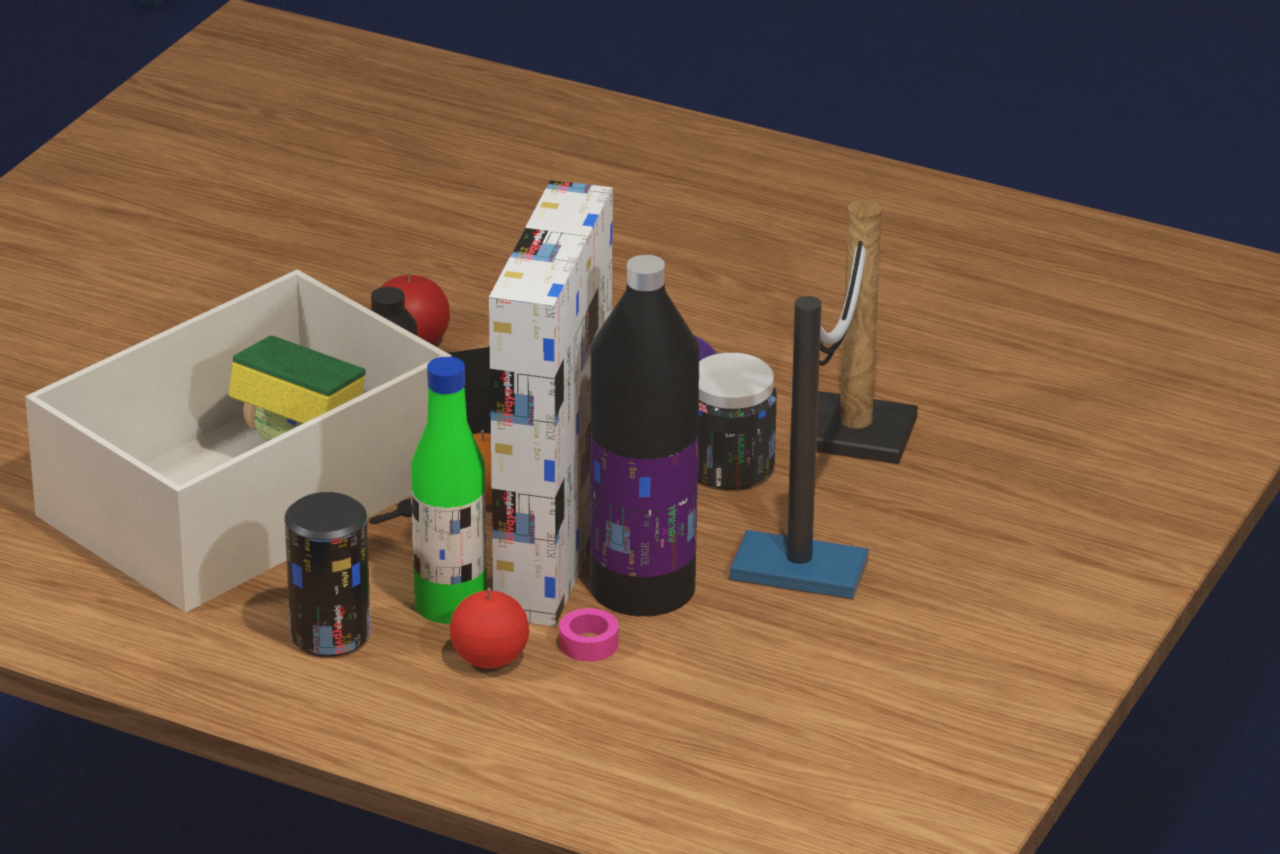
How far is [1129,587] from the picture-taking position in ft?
11.40

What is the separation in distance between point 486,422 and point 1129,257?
67.2 cm

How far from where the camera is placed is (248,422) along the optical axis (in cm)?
363.4

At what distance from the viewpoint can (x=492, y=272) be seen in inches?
153.60

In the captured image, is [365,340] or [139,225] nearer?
[365,340]

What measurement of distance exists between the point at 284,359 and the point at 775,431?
427mm

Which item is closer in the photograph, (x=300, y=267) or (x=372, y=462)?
(x=372, y=462)

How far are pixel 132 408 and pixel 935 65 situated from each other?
7.220 feet

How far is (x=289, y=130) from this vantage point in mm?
4130

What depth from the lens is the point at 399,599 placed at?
345.4 centimetres

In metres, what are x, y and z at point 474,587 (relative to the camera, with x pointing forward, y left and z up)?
(3.415, 0.136, -0.131)

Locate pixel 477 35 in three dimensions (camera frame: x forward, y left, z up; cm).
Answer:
(562.6, 21.9, 52.8)

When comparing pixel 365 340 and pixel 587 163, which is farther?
pixel 587 163

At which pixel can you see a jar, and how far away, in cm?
(736,420), 355.1 cm

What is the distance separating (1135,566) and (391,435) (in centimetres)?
63.7

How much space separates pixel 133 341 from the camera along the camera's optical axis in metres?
3.79

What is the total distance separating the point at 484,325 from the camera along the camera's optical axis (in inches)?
150.44

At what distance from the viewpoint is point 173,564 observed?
3420 millimetres
